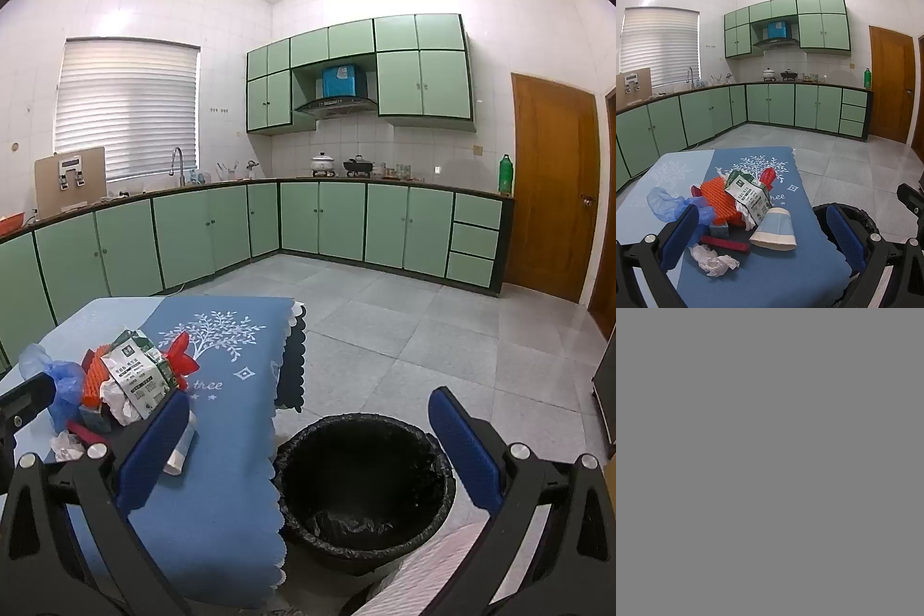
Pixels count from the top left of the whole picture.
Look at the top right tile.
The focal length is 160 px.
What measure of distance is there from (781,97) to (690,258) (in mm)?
2453

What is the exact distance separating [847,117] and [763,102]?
4.549ft

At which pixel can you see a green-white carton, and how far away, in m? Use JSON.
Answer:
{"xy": [753, 195], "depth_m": 0.289}

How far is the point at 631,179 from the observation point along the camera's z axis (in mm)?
1201

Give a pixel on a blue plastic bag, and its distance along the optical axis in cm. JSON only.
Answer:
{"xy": [668, 203], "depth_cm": 25.4}

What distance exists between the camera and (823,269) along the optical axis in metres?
0.211

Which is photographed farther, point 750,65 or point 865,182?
point 750,65

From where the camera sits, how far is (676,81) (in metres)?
1.889

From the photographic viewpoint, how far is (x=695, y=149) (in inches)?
74.08

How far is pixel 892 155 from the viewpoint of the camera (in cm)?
165.6

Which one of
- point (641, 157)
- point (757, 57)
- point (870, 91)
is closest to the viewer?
point (641, 157)

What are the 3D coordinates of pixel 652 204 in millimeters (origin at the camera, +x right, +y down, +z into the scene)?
(-233, 99, 236)

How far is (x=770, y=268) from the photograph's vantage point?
0.221 metres

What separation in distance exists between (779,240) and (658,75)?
2.448 metres

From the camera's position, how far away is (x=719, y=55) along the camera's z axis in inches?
97.21

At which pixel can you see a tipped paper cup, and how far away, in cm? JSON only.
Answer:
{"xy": [776, 231], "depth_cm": 25.7}

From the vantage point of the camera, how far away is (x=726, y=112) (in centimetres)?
234.7

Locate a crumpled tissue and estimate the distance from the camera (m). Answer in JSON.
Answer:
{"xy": [715, 260], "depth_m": 0.198}

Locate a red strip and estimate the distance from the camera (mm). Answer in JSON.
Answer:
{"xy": [724, 242], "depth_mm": 230}

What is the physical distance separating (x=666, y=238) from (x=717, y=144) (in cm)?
209.2

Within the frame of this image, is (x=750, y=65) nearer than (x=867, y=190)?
No

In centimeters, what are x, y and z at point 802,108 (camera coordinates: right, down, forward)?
(49.0, -70.3, 230.7)

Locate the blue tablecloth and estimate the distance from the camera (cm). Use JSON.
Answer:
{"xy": [776, 280], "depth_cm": 20.0}
